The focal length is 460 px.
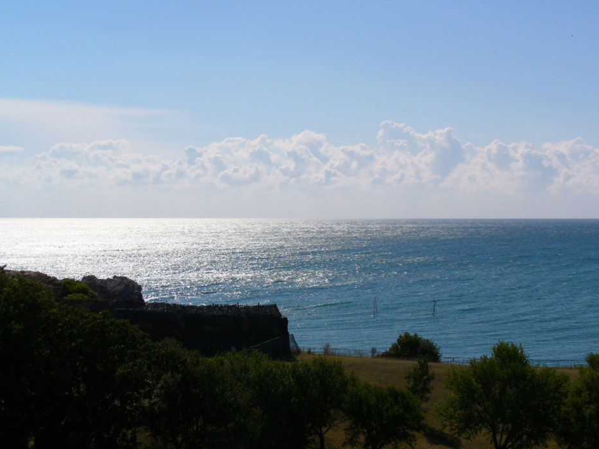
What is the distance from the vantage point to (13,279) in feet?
66.4

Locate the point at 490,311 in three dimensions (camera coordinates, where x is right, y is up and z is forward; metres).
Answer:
(31.51, -14.45, 75.93)

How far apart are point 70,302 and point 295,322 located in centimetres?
3900

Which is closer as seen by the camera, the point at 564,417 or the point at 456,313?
the point at 564,417

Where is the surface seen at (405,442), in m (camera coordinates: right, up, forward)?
(4.98, -10.22, 21.51)

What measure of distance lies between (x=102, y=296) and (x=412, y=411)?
5949 cm

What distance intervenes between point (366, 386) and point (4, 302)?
52.3ft

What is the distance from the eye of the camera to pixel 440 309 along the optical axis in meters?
78.2

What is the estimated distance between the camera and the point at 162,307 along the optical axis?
41.5m

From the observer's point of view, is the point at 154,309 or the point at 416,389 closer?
the point at 416,389

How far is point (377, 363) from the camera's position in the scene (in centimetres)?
3475

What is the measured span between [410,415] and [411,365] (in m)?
13.6

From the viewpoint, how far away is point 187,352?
20.4 meters

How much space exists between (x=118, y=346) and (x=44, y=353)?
283 cm

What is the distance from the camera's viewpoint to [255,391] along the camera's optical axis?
2144 cm

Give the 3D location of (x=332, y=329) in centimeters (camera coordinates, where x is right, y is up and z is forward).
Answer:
(486, -1567, 6845)

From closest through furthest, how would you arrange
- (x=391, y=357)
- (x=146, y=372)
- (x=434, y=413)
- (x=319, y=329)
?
(x=146, y=372) < (x=434, y=413) < (x=391, y=357) < (x=319, y=329)

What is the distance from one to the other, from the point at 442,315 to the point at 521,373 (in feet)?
179

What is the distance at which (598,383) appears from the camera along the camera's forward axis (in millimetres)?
19863

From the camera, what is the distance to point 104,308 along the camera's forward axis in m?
39.6

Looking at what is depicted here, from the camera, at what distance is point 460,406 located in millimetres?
21846

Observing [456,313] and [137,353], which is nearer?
[137,353]

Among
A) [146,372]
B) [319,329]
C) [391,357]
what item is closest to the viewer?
[146,372]
